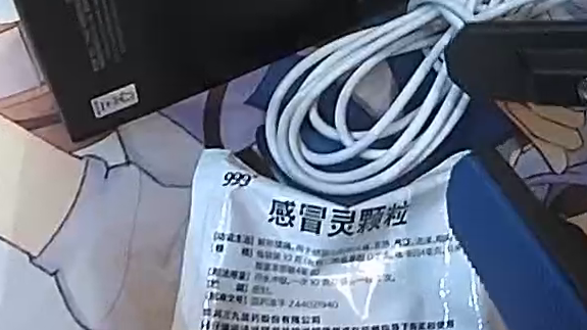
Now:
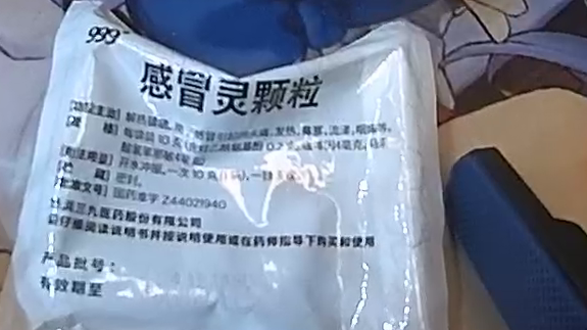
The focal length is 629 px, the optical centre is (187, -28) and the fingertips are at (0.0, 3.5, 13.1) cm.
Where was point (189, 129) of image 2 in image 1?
[308, 249]
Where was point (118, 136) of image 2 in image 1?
[253, 257]
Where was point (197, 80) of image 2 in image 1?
[315, 211]
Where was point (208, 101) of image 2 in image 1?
[324, 227]
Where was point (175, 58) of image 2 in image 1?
[297, 195]
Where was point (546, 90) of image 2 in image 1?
out of view
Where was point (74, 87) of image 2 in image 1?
[215, 221]
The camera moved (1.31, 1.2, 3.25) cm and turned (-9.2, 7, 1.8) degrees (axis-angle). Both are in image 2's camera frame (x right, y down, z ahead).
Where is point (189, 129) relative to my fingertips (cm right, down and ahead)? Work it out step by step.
Match in image 1: (308, 249)
Lens distortion: too large to triangulate
Depth ≈ 11.5 cm
Right of the camera = (x − centre x) × depth ÷ focal length = (189 − 187) × 11.5 ÷ 629 = 0.0 cm
Down from the camera = (y − centre y) × depth ÷ focal length = (129 − (-28)) × 11.5 ÷ 629 = 2.9 cm
From the fingertips = (right, down, depth) − fingertips = (0.0, 2.9, 11.5) − (0.0, 3.5, 13.1) = (0.0, -0.6, -1.6) cm
Between the fingers? yes
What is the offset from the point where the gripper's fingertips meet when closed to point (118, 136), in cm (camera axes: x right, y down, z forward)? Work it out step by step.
Match in image 1: (253, 257)
Lens distortion: too large to triangulate
Depth ≈ 11.3 cm
Right of the camera = (x − centre x) × depth ÷ focal length = (118 − 187) × 11.3 ÷ 629 = -1.2 cm
Down from the camera = (y − centre y) × depth ÷ focal length = (136 − (-28)) × 11.3 ÷ 629 = 2.9 cm
From the fingertips = (right, down, depth) − fingertips = (-1.2, 2.9, 11.3) − (0.0, 3.5, 13.1) = (-1.2, -0.6, -1.8) cm
Between the fingers? yes
